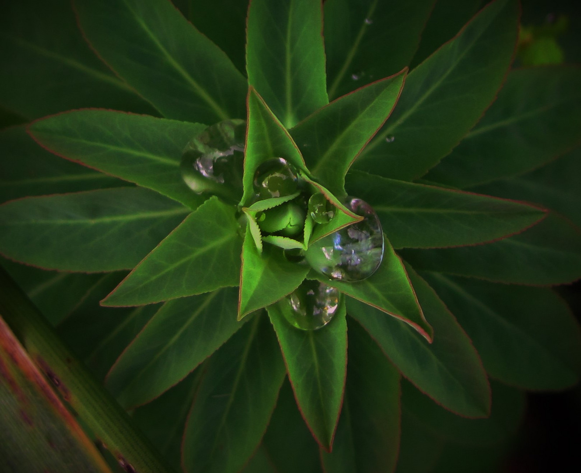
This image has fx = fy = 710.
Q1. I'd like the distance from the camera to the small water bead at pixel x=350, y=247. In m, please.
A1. 0.060

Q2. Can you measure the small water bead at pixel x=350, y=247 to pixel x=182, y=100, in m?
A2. 0.025

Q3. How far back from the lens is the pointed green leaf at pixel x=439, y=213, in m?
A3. 0.064

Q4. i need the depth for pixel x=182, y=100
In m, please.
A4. 0.072

